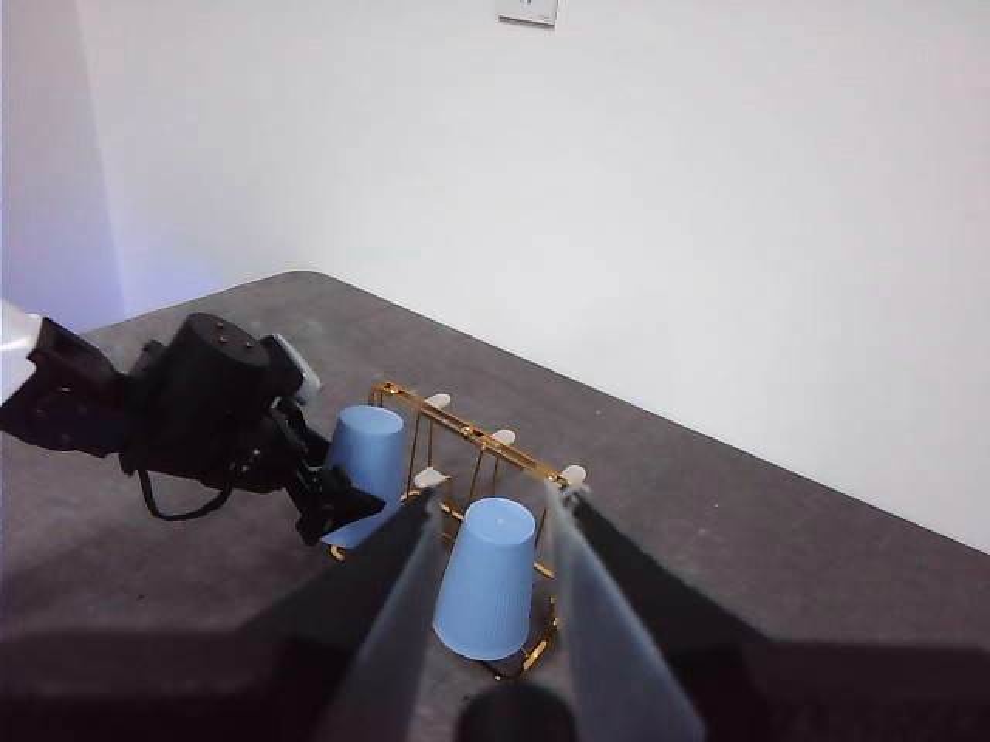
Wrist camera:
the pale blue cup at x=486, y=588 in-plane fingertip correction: Left 16 mm; down 277 mm.
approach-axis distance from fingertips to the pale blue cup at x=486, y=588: 331 mm.
